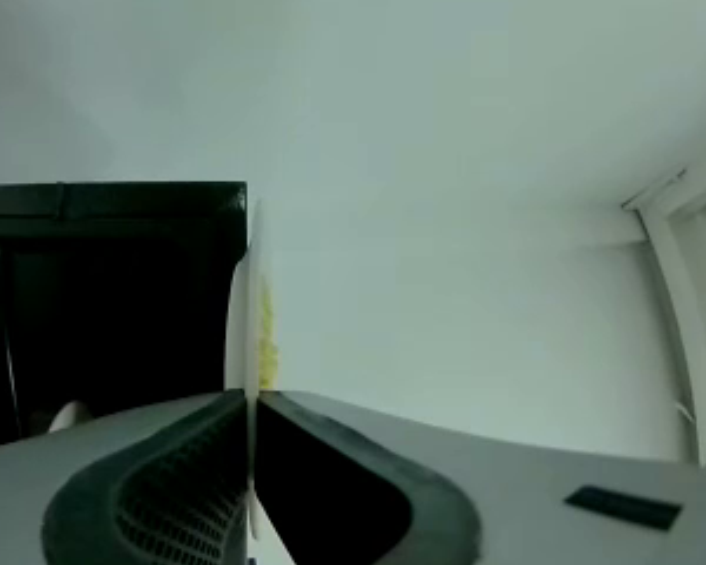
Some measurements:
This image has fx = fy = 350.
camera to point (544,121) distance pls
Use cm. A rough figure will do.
around 86cm
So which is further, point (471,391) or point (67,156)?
point (471,391)
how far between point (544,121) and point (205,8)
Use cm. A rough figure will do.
around 85cm
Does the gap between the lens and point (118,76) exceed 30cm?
yes
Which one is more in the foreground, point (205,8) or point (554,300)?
point (205,8)
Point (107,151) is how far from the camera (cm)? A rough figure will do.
around 62cm
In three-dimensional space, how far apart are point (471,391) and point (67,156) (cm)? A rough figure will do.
around 126cm
